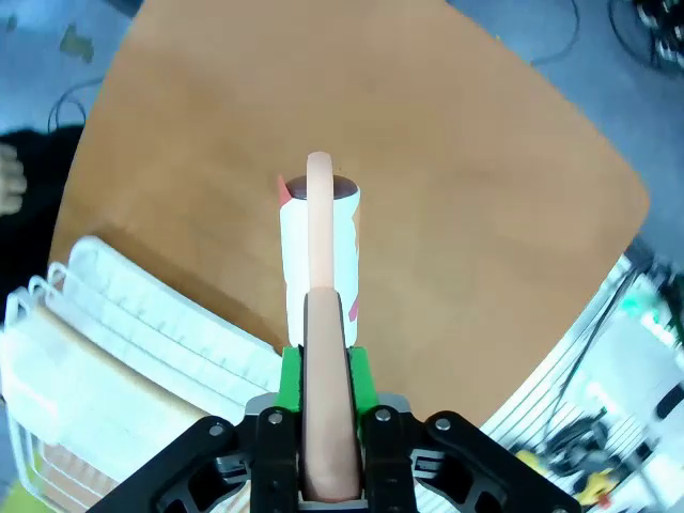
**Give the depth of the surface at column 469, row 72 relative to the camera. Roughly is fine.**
318 mm

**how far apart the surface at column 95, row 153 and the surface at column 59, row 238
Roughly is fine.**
128 mm

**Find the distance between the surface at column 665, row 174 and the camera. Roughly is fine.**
1103 mm

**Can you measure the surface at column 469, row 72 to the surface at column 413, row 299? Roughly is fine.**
238 mm

